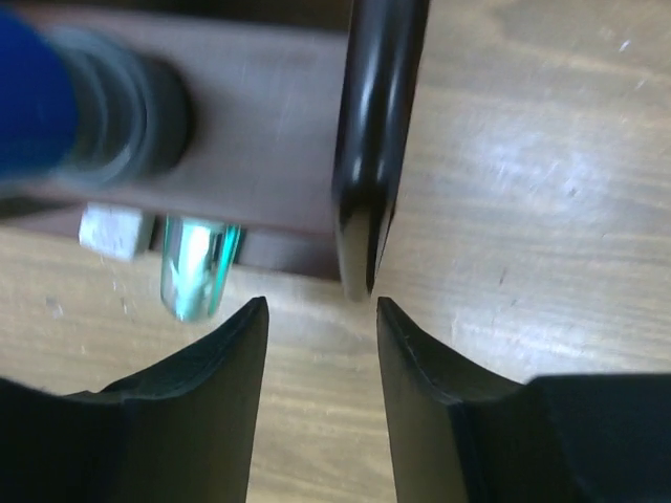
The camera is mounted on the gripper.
Give me the side offset to the white eraser located at (115, 231), measured from the fingertips.
Left: 6.9 centimetres.
If the gripper moves 3.2 centimetres in the direction it points, is it still short of the white eraser located at (115, 231), or not?
No.
distance left right from fingers to the stubby blue cylinder located at (38, 102)?
Left: 4.2 centimetres.
